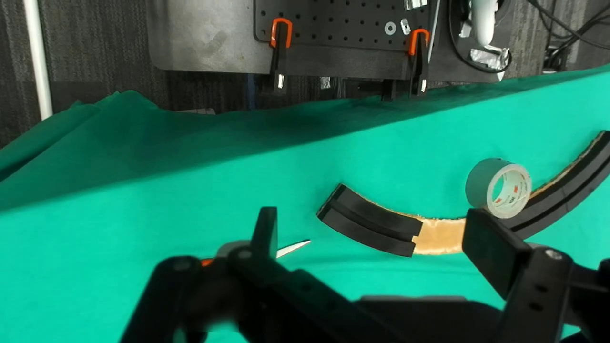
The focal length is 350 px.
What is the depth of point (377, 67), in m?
0.567
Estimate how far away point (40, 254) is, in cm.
44.1
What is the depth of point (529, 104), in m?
0.627
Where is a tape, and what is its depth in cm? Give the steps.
Pixel: (505, 205)
Edge pixels: (468, 177), (528, 198)
Span in the image = sqrt((528 - 468)^2 + (198 - 177)^2) = 64 px
Physical span ≈ 11.3 cm
Distance from the camera = focal length * physical span / span in the image = 350 * 11.3 / 64 = 61.8 cm
